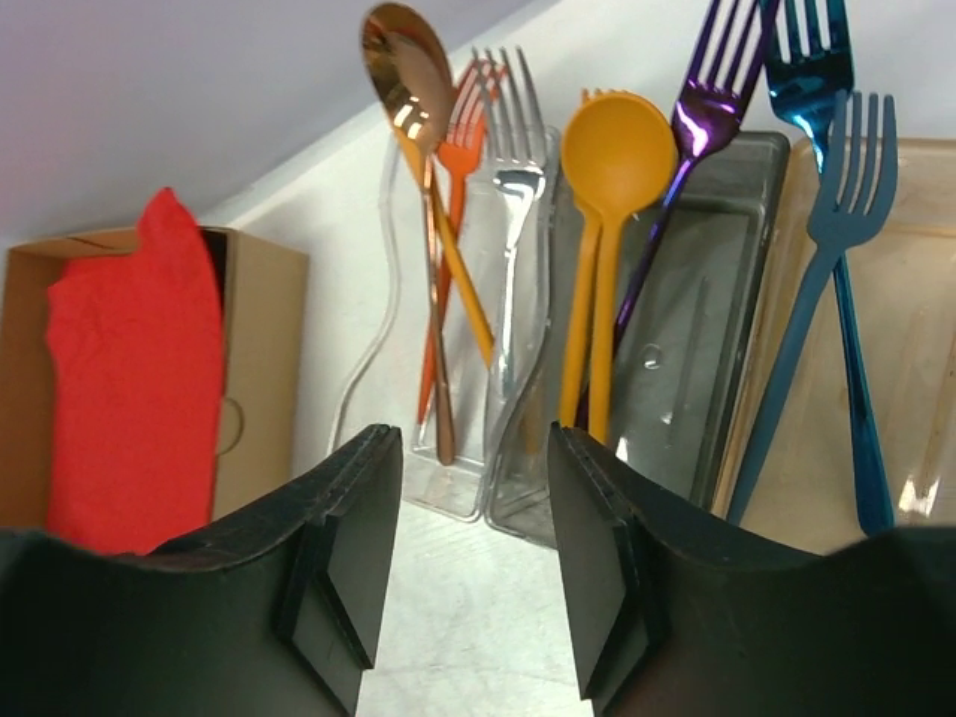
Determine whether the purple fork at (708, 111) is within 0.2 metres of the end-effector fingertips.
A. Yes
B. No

A

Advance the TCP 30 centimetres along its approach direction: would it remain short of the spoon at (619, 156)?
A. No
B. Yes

A

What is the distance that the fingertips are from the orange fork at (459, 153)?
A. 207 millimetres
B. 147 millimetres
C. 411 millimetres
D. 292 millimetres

B

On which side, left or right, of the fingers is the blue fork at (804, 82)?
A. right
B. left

A

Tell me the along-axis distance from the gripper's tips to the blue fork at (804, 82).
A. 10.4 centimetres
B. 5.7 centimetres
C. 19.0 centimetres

A

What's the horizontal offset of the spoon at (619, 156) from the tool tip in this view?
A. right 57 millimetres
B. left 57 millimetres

A

